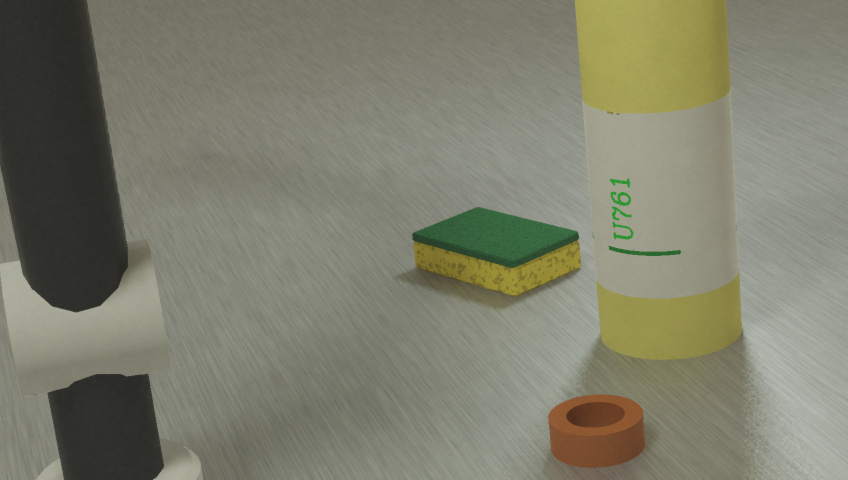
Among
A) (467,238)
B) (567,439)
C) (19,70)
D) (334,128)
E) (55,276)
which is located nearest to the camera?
(19,70)

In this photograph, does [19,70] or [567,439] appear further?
[567,439]

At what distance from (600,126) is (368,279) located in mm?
273

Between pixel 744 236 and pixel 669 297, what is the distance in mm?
218

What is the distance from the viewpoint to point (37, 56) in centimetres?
78.5

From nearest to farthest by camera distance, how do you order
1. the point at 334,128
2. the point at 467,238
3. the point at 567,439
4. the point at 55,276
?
the point at 55,276 → the point at 567,439 → the point at 467,238 → the point at 334,128

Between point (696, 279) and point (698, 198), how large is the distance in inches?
1.98

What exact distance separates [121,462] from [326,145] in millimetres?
718

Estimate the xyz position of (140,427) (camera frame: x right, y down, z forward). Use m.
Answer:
(-0.144, 0.095, 0.900)

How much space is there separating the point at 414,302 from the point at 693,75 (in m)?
0.283

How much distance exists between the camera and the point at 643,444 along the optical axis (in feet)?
3.159

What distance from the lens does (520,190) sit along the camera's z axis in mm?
1406

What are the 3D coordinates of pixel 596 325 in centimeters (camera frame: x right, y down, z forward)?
(11.0, 5.5, 113.2)

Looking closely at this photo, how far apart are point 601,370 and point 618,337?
29mm

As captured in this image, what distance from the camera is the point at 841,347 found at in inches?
41.79

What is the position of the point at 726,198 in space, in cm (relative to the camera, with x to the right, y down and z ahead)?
(18.0, -2.5, 105.4)

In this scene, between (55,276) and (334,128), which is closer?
(55,276)

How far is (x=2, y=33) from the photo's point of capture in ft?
2.555

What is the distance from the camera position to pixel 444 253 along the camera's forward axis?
1233mm

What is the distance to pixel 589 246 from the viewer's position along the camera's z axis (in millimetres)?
1270

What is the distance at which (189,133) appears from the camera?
167.1 centimetres

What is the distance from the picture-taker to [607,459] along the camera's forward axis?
3.108ft
